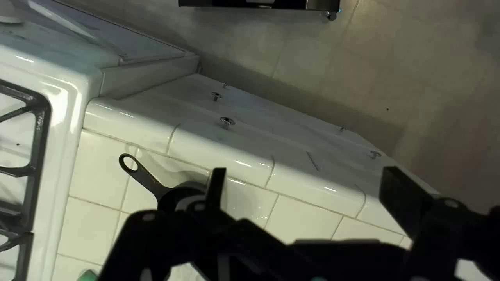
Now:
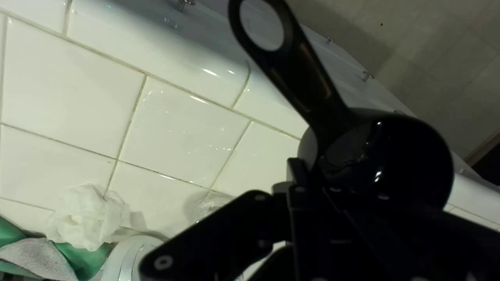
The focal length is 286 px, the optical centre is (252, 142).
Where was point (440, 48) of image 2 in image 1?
[448, 122]
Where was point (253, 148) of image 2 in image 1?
[282, 215]
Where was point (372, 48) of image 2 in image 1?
[384, 129]
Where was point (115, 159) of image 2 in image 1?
hidden
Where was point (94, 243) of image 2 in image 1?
out of view
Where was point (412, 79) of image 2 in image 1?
[430, 151]
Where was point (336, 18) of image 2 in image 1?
[346, 109]
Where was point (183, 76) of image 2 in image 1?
[232, 169]
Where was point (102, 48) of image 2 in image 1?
[185, 158]
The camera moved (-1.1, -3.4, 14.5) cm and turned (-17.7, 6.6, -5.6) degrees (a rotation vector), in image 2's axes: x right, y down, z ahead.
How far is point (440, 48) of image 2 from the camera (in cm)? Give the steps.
In image 1: (448, 122)
Lens distortion: small
Corrected for the turn = (448, 122) rotated by (17.7, -6.6, 5.6) degrees = (418, 51)
Parallax in x = 418 - 440 = -22 px
Pixels from centre = 418 - 252 = 166 px
Depth = (focal length * move right - pixels from centre * move ahead) / parallax = (286 * (-1.1) - 166 * 14.5) / (-22) = (-314.6 - 2407) / (-22) = -2721.6 / (-22) = 123.7 cm
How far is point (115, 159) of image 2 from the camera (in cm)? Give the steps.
In image 1: hidden, so can't triangulate
Depth ~ 32.0 cm
